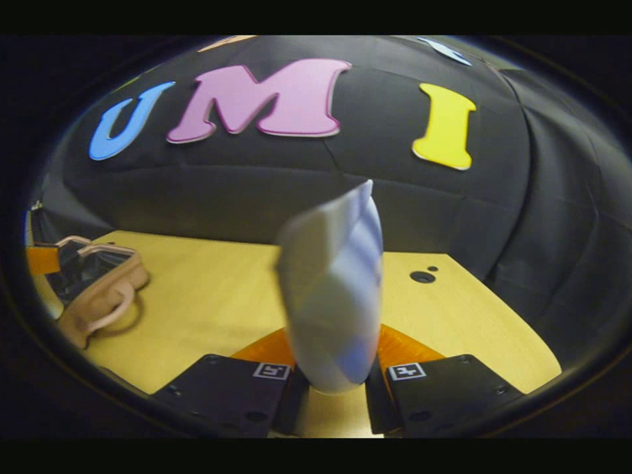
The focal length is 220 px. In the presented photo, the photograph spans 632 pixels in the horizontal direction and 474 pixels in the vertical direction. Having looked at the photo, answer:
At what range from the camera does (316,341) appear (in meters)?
0.067

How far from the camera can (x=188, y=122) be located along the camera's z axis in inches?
12.75

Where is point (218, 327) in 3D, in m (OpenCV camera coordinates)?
(-0.129, 0.131, 0.229)

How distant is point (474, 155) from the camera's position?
1.193ft

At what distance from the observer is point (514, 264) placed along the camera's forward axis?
44.5 centimetres

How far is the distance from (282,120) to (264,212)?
0.730 ft

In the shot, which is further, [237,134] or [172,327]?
[237,134]

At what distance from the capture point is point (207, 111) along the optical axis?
1.043 feet

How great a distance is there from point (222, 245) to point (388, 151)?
1.453ft

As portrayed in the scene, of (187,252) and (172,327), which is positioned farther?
(187,252)

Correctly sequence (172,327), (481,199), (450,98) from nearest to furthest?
(172,327) → (450,98) → (481,199)

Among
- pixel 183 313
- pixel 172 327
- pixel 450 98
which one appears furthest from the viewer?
pixel 450 98

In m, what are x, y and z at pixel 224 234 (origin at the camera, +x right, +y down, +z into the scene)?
(-0.225, -0.007, 0.481)

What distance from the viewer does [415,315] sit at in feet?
0.872

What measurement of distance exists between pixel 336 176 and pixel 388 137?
14.1 centimetres

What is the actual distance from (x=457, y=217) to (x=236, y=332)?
54.1cm

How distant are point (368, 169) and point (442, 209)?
8.35 inches

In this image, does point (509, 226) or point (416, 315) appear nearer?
point (416, 315)

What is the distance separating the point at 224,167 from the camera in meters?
0.384

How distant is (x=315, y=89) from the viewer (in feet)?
1.018

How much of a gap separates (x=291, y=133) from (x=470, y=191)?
0.439 metres

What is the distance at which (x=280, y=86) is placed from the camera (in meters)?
0.304

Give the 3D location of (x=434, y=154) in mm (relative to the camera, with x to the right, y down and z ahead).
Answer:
(249, -206, 369)
